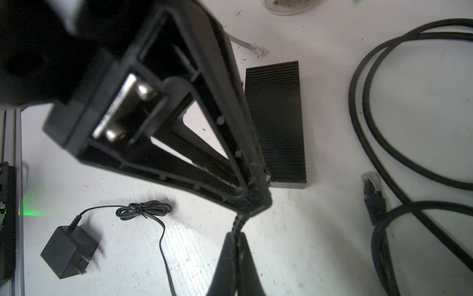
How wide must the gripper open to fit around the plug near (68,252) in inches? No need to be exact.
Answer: roughly 2in
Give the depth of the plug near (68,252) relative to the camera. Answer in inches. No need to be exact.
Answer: Maybe 8in.
